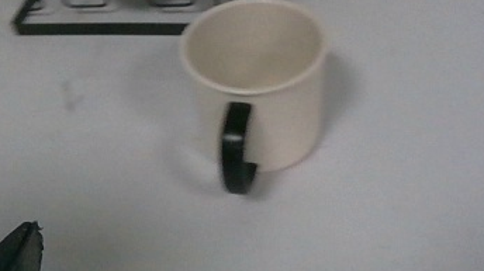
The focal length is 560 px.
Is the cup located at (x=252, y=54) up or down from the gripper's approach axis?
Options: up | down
down

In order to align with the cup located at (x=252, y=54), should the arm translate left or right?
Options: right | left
right

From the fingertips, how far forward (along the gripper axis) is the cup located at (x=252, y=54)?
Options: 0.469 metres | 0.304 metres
0.304 metres

